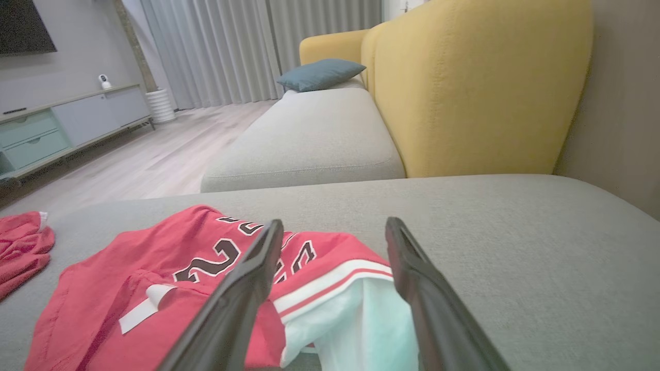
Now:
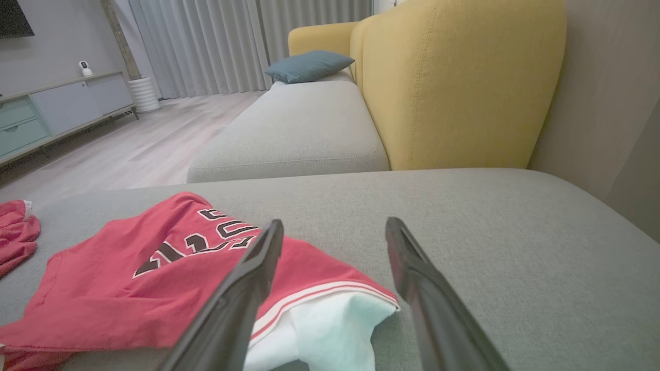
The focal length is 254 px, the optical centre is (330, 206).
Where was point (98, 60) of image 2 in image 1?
[116, 73]
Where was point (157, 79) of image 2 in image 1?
[172, 90]
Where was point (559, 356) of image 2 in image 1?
out of view
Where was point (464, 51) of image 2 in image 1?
[484, 52]
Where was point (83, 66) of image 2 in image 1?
[103, 79]
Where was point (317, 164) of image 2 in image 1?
[331, 172]
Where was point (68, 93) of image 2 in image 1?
[88, 105]
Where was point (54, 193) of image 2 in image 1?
[73, 202]
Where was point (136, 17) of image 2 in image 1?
[153, 31]
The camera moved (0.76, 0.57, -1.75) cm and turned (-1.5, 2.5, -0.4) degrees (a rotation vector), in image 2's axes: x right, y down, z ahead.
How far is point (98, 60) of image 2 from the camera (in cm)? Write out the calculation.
Same point in image 1: (116, 73)
Lens distortion: too large to triangulate
Estimated depth ≈ 261.5 cm
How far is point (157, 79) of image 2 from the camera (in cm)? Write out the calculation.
Same point in image 1: (172, 90)
Lens distortion: small
With the camera's turn undone = (172, 90) rotated by (1.5, -2.5, 0.4) degrees = (155, 77)
Disparity in x = 155 - 157 = -2 px, too small to triangulate
Estimated depth ≈ 352.5 cm
